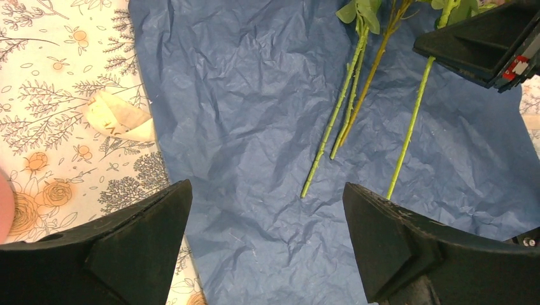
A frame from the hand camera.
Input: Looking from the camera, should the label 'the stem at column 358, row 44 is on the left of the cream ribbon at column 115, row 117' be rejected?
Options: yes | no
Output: yes
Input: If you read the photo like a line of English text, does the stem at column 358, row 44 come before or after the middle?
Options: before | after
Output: after
